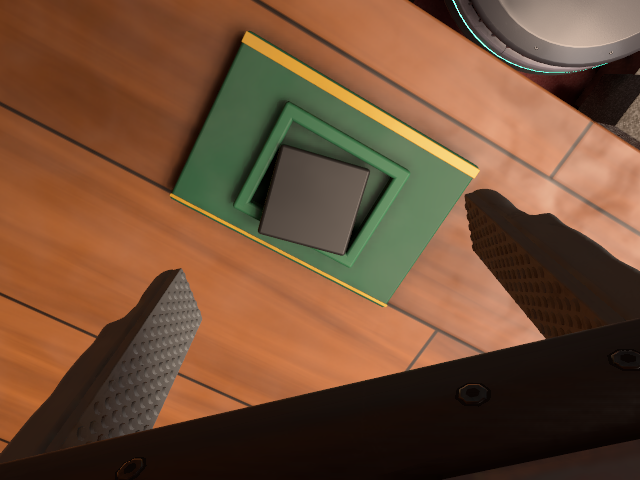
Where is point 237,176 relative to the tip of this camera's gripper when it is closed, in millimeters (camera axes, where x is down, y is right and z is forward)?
(-44, -51, 91)

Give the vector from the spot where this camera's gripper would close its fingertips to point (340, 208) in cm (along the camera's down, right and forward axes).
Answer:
(-2.5, 0.9, 8.3)

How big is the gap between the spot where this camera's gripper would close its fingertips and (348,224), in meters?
0.088

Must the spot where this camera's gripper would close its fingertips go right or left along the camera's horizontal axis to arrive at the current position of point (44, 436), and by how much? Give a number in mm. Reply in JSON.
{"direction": "left", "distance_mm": 62}

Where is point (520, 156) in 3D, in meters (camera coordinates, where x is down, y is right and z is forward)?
(-0.050, 0.119, 0.285)

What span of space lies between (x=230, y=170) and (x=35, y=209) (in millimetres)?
129

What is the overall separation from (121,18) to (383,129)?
6.10 inches

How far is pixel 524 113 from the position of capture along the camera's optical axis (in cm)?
27.6

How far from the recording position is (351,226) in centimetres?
27.2

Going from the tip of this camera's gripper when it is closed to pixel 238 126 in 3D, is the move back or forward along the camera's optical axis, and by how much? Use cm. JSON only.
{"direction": "forward", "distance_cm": 8.2}

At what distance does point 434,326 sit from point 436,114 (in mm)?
140

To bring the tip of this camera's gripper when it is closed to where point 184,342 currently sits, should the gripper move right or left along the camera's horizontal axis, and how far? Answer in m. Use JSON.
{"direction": "left", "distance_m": 0.051}

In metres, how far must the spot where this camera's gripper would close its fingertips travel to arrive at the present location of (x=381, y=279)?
0.121

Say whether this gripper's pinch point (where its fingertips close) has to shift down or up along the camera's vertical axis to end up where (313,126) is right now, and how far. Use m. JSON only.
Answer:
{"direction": "up", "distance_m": 0.069}

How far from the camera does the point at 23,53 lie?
0.871ft

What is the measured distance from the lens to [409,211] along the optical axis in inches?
11.19

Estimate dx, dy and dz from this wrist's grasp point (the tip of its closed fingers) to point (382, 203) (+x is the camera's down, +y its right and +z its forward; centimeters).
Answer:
(-2.8, 3.3, 8.9)

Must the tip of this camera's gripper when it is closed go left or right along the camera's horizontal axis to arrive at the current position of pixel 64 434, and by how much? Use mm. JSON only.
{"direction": "left", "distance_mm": 58}

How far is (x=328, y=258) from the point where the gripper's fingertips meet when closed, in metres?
0.109

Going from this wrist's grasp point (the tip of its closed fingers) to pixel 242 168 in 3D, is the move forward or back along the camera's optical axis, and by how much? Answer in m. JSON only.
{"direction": "forward", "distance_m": 0.090}
